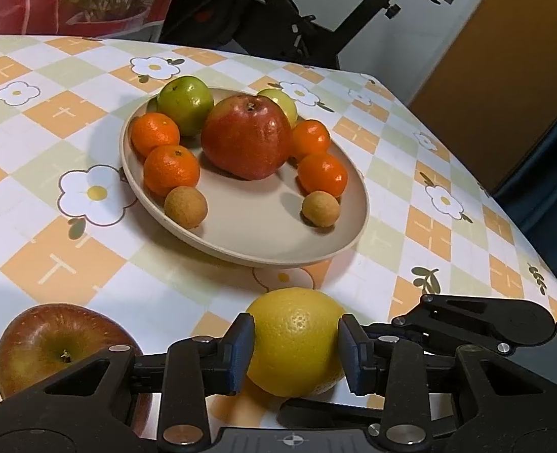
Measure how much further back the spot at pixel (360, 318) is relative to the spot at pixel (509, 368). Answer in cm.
~17.5 centimetres
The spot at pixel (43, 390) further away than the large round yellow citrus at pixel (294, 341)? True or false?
false
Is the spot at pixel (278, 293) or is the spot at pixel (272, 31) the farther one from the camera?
the spot at pixel (272, 31)
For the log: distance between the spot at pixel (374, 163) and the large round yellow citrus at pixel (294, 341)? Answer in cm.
~29.7 centimetres
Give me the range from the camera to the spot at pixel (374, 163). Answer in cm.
~40.3 centimetres
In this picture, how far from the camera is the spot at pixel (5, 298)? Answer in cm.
~16.0 centimetres
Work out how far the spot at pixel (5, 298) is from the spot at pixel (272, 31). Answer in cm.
~123.7 centimetres
